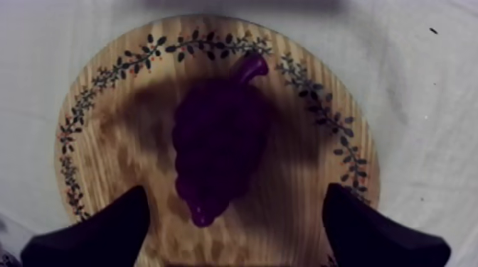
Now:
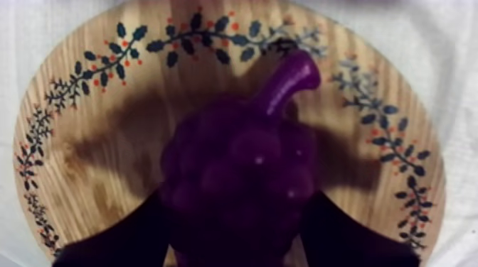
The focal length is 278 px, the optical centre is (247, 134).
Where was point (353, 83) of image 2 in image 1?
[290, 70]
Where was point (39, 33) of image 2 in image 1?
[91, 38]
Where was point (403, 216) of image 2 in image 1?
[344, 171]
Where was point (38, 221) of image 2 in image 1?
[67, 181]
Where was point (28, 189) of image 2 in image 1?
[64, 153]
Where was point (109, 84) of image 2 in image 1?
[140, 72]
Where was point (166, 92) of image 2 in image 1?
[176, 78]
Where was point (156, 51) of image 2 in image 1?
[171, 52]
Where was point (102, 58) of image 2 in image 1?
[136, 55]
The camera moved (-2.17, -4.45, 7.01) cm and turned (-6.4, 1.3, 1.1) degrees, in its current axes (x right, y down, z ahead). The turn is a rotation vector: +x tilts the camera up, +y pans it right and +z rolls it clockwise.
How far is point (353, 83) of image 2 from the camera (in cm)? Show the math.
Match in image 1: (290, 70)
Lens distortion: too large to triangulate
Depth by eye ≈ 11.4 cm
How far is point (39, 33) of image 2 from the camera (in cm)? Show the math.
Match in image 1: (91, 38)
Lens distortion: too large to triangulate
Depth by eye ≈ 12.0 cm
